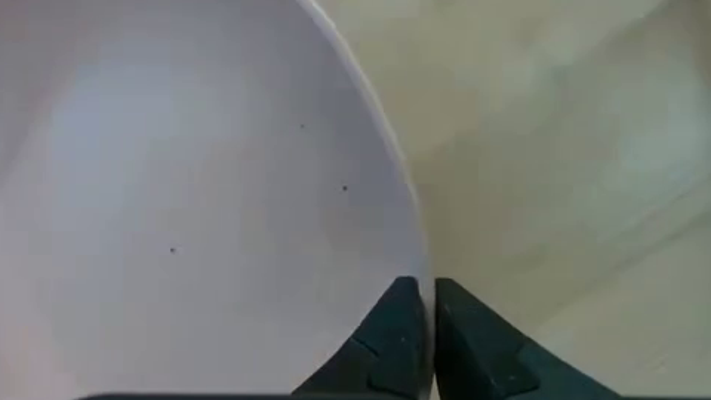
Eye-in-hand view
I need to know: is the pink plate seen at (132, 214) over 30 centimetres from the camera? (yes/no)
No.
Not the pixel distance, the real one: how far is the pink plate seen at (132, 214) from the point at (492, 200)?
About 11.9 centimetres.
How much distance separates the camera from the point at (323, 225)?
About 12.9 centimetres.
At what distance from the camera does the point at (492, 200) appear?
About 16.8 centimetres.
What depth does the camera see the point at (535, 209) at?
About 16.5 centimetres.
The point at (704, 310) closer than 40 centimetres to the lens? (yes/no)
Yes.
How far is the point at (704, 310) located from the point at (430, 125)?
About 11.4 centimetres.
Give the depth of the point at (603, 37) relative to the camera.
About 15.7 centimetres.
